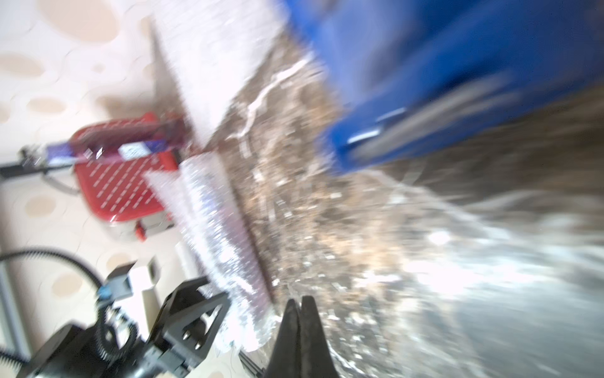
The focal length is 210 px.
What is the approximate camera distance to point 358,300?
0.175 metres

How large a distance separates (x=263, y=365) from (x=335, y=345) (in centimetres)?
39.3

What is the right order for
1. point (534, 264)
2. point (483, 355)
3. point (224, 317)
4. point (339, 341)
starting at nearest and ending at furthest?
point (534, 264), point (483, 355), point (339, 341), point (224, 317)

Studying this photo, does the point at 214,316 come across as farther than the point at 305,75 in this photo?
Yes

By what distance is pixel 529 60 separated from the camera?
71 millimetres

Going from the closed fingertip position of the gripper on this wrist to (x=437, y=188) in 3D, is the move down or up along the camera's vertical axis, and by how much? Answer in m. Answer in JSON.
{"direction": "up", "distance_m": 0.050}

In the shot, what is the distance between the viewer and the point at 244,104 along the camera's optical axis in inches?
8.76

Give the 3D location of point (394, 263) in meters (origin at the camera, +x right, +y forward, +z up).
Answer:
(0.061, 0.138, -0.046)

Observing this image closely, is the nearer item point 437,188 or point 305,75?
point 437,188

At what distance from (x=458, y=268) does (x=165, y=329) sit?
0.306m

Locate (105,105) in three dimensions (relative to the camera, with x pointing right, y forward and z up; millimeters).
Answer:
(-515, 556, 202)

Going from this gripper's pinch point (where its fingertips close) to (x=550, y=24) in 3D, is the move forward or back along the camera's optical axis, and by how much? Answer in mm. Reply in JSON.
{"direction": "back", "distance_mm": 29}

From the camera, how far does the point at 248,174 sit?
0.262m

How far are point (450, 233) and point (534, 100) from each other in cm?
6.0

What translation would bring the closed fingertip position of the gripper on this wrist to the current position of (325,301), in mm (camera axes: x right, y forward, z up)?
(24, 118, -56)

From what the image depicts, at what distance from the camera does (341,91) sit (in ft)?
0.427

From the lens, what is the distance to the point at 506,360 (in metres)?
0.104

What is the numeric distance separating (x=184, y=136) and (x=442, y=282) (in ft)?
1.464

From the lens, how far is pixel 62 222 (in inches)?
24.25

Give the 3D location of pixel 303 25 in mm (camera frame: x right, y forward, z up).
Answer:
(2, 137, 98)

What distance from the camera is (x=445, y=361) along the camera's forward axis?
0.130 metres

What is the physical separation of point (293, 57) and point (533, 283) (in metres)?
0.174

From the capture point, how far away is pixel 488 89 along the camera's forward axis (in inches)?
3.17

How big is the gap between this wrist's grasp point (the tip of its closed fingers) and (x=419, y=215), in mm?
77

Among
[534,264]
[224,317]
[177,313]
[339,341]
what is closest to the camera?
[534,264]

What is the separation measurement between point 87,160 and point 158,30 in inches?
9.41

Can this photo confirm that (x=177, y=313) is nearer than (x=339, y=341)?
No
